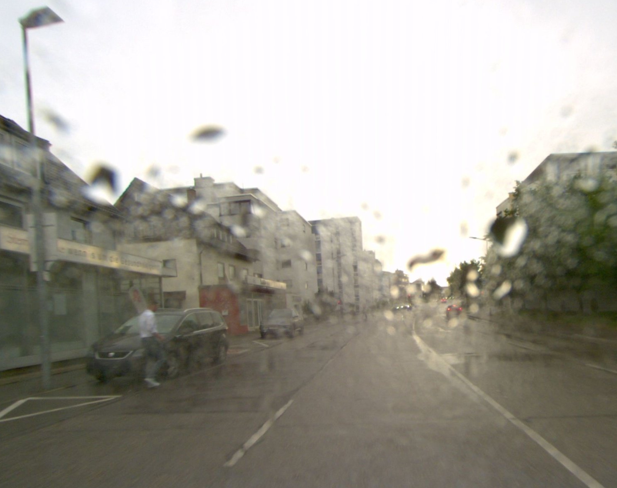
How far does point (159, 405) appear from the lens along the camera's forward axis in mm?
7271

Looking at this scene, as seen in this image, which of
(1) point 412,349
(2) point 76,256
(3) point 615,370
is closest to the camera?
(3) point 615,370

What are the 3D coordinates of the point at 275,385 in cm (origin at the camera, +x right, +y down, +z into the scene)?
(-73, 328, 861)

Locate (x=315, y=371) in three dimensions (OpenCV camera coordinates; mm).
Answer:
(229, 3535, 10229)

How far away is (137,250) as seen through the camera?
27.6 m

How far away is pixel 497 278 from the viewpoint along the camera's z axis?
1355 inches

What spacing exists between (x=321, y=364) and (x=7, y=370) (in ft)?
26.1

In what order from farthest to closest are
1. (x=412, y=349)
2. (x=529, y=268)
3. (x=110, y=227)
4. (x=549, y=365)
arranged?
(x=529, y=268) > (x=110, y=227) > (x=412, y=349) > (x=549, y=365)

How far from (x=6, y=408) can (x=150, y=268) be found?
877 centimetres

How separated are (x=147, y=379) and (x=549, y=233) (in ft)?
74.3

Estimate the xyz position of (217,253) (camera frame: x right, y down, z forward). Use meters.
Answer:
(-6.26, 0.89, 29.14)

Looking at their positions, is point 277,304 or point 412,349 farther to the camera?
point 277,304

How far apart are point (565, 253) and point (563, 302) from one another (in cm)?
1328

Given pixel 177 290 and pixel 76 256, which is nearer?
pixel 76 256

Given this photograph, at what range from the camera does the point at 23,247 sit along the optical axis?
10875mm

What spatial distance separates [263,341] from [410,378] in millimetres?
13475

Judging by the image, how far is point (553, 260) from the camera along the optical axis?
21.8 metres

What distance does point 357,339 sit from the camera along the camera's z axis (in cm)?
1972

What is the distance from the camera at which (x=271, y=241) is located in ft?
162

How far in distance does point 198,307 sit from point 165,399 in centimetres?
1867

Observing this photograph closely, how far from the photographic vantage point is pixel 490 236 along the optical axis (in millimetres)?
33631

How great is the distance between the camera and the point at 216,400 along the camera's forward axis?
7.44 metres

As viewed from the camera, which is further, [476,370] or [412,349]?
[412,349]
